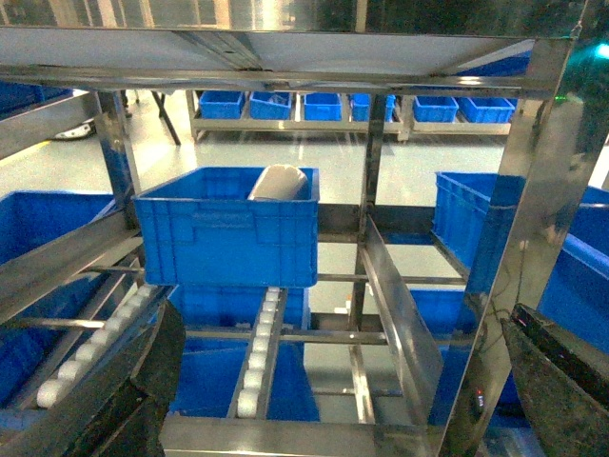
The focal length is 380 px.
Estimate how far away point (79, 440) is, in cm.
6.1
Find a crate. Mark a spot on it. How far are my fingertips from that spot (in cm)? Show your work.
Where the fingertips would meet: at (345, 323), depth: about 10.0 cm
Crate: at (207, 235), depth: about 65.5 cm
Forward = object depth - fingertip depth = 65.5 - 10.0 = 55.5 cm
Right of the fingertips: about -18.7 cm
Down from the fingertips: about -2.4 cm
Total distance = sqrt(forward^2 + right^2 + down^2) = sqrt(55.5^2 + (-18.7)^2 + (-2.4)^2) = 58.6 cm
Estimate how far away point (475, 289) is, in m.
0.289
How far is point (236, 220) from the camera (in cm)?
64.1
